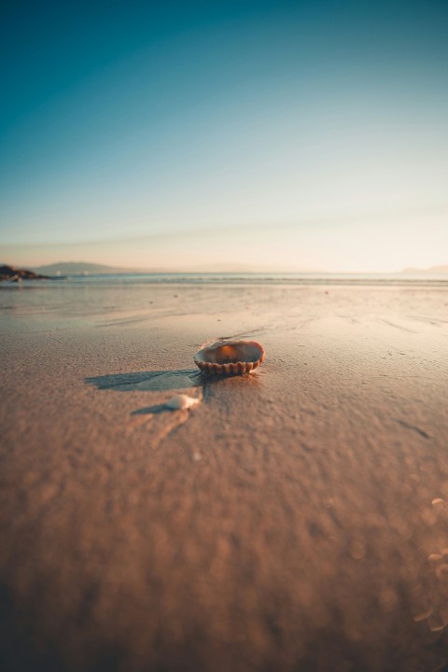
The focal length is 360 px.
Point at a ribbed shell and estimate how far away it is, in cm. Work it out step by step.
Pixel: (230, 357)
Edges: (194, 360), (263, 354)
Apparent size = sqrt((263 - 194)**2 + (360 - 354)**2) = 69 px
Physical size ~ 4.3 cm
Depth = focal length * physical size / apparent size = 360 * 4.3 / 69 = 22.4 cm
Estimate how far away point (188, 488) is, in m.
0.120
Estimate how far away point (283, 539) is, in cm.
10.7
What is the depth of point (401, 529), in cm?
11.0
